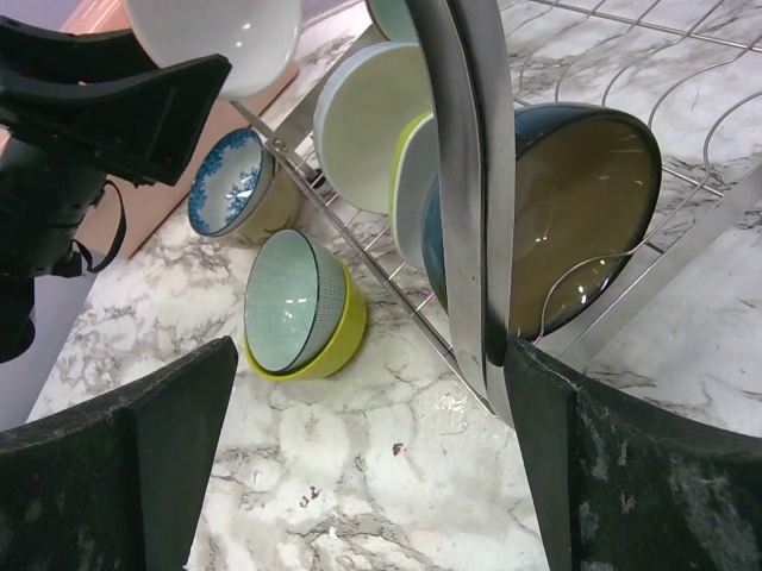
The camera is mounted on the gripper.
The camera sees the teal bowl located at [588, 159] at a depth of 20.5 cm.
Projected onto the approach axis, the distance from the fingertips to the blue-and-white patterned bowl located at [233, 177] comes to 34.8 cm.
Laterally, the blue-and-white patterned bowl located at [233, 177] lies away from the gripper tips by 16.0 cm left.
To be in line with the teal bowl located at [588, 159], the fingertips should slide 9.7 cm right.
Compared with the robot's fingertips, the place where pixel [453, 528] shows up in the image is lower.
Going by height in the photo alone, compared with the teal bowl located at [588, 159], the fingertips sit lower.
